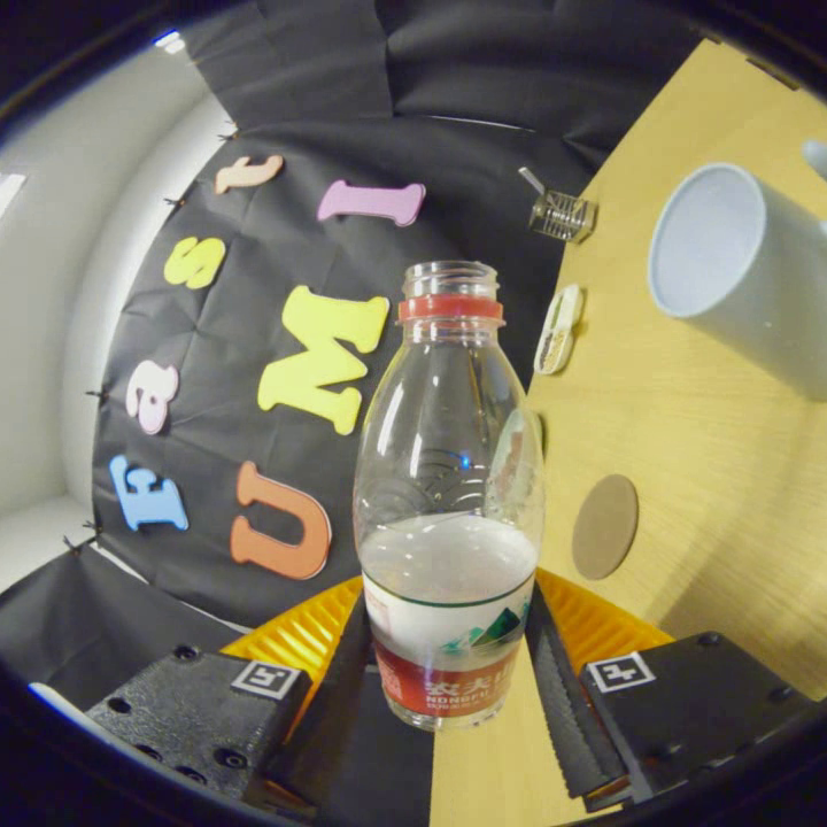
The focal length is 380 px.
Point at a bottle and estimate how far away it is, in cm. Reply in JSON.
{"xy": [449, 466], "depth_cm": 9.4}
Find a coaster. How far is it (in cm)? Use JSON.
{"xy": [608, 512], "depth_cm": 32.3}
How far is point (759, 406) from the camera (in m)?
0.171
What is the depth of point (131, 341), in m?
0.936
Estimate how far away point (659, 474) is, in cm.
26.6
